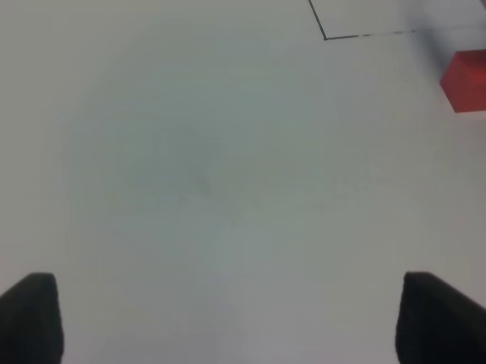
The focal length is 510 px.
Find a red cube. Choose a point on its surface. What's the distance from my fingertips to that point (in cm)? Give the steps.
Where the fingertips would meet: at (234, 289), depth ≈ 12.4 cm
Red cube: at (464, 78), depth ≈ 45.7 cm
Ahead = object depth − fingertip depth = 45.7 − 12.4 = 33.3 cm
Right of the fingertips ≈ 21.2 cm
Down from the fingertips ≈ -10.6 cm
Straight-line distance = √(ahead² + right² + down²) = √(33.3² + 21.2² + (-10.6)²) = 40.9 cm
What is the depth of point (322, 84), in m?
0.481
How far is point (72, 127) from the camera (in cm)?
43.5
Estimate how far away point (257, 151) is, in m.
0.430
